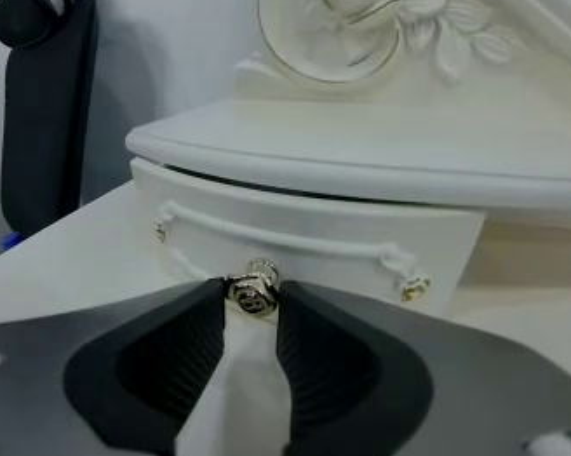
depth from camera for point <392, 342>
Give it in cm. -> 7.4
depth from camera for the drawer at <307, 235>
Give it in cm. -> 11.8
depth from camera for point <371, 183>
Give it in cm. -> 9.3
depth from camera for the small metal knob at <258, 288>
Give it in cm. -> 11.3
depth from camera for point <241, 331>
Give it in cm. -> 15.0
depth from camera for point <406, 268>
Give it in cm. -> 11.8
